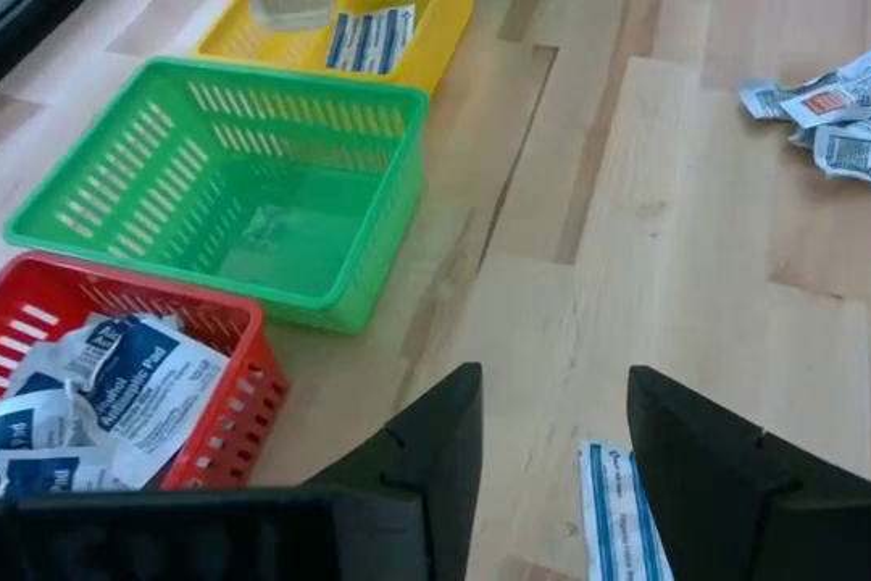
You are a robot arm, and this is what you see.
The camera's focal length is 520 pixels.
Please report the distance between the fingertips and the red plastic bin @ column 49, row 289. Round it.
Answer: About 9 in straight-line.
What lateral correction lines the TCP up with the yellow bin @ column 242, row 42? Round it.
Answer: 6 in left, approximately.
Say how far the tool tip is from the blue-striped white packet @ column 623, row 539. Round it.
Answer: 4 in, roughly.
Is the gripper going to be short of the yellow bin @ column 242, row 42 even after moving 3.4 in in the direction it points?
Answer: Yes.
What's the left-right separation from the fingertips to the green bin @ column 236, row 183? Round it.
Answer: 6 in left, roughly.
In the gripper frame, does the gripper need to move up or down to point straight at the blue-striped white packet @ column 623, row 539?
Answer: The gripper should go down.
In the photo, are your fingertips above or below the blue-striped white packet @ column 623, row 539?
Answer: In the photo, the fingertips are above the blue-striped white packet @ column 623, row 539.
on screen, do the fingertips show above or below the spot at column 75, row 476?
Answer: In the image, the fingertips are above the spot at column 75, row 476.
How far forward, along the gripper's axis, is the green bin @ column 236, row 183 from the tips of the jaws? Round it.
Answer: Around 8 in to go.
